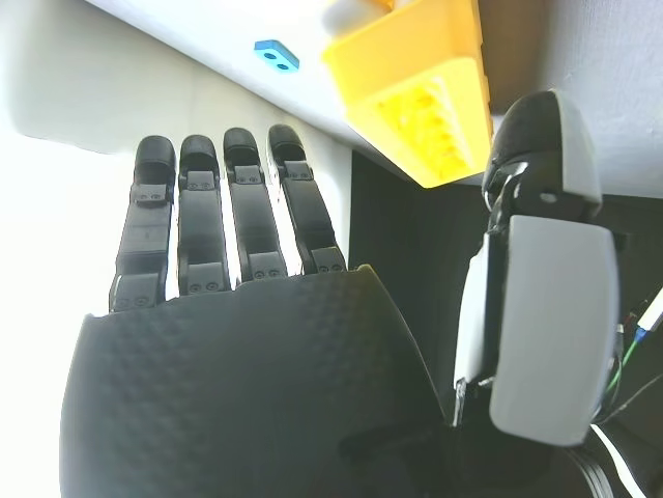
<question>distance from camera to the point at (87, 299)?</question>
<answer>36.3 centimeters</answer>
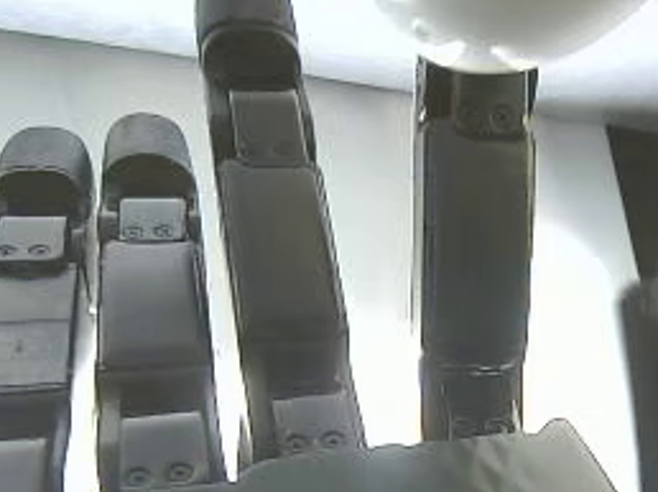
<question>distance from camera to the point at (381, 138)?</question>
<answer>42.9 centimeters</answer>
